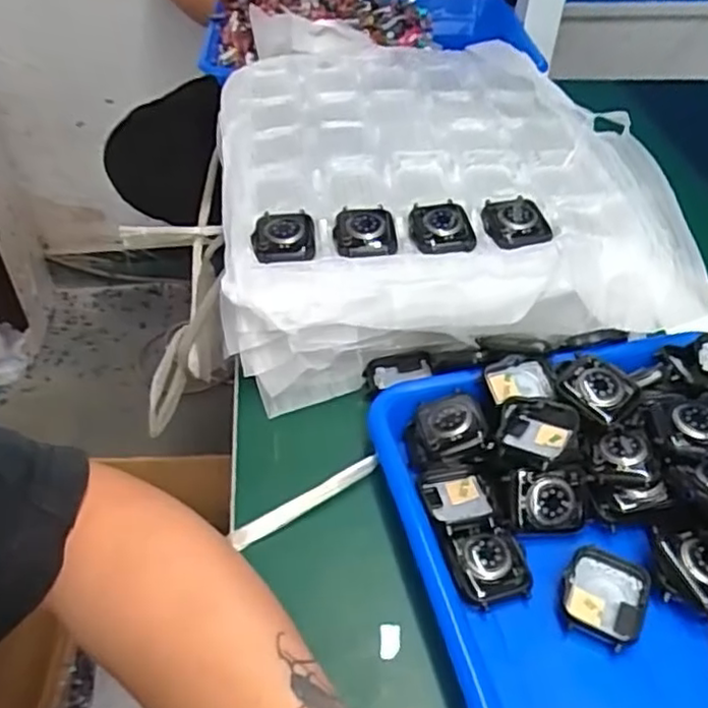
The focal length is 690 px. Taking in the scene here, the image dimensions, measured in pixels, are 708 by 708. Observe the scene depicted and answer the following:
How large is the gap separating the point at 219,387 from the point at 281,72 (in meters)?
0.912

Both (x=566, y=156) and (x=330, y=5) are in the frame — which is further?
(x=330, y=5)

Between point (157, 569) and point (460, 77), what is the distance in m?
0.470

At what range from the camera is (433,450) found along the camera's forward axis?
374 millimetres

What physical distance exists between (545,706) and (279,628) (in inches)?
5.14

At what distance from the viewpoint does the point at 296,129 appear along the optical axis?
21.07 inches

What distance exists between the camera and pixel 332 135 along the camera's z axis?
515 millimetres

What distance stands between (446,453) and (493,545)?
0.053m

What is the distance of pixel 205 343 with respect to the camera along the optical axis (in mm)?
671

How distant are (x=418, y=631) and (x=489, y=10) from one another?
69.4 cm

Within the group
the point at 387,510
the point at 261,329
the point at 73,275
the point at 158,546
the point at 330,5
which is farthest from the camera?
the point at 73,275

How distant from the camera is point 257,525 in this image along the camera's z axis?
365mm

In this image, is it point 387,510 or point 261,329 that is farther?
point 261,329

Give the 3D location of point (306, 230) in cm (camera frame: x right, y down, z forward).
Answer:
(-3.0, -7.7, 42.8)

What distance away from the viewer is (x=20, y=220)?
1454mm

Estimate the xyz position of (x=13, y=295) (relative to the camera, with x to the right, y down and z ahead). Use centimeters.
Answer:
(-67.4, -11.6, 135.8)

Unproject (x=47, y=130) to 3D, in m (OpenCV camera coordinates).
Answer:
(-0.652, -0.474, 1.456)

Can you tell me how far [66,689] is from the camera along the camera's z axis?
92.6 cm

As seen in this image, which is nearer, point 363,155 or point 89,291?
point 363,155

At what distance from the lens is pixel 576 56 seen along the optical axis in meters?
1.401

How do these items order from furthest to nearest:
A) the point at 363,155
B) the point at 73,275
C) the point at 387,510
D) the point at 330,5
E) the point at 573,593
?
the point at 73,275 → the point at 330,5 → the point at 363,155 → the point at 387,510 → the point at 573,593

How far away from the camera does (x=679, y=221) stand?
0.437 m

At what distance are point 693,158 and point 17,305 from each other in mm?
1235
